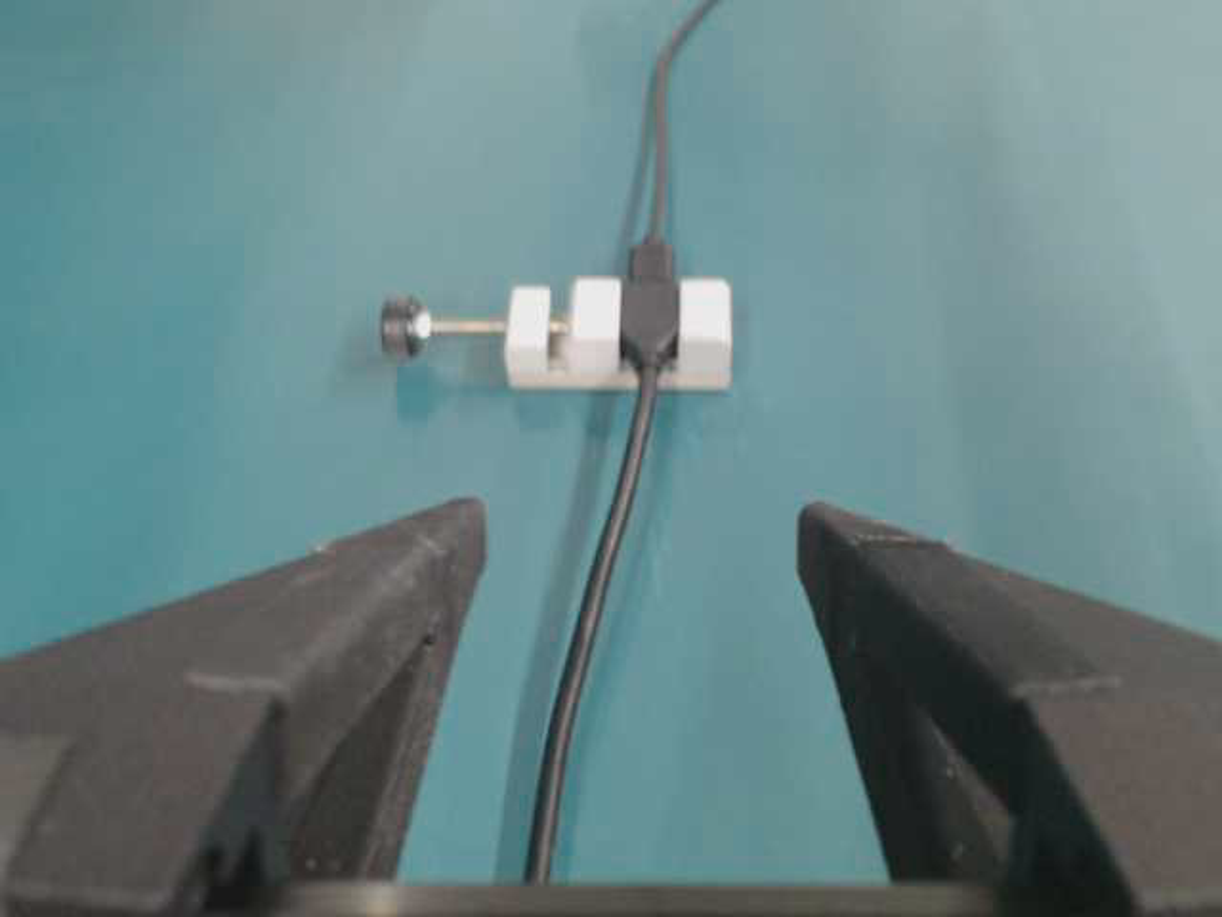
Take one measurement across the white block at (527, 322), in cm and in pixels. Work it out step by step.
True size ~ 2.6 cm
Endpoints: (525, 376), (529, 288)
Size in the image = sqrt((529 - 525)**2 + (376 - 288)**2) = 88 px
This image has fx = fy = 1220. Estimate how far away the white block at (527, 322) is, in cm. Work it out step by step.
Depth = focal length * true size / size in the image = 1220 * 2.6 / 88 = 36.0 cm
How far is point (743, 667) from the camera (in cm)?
28.7
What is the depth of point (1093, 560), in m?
0.301
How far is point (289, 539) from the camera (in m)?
0.316
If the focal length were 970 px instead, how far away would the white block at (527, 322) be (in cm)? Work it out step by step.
Depth = focal length * true size / size in the image = 970 * 2.6 / 88 = 28.7 cm
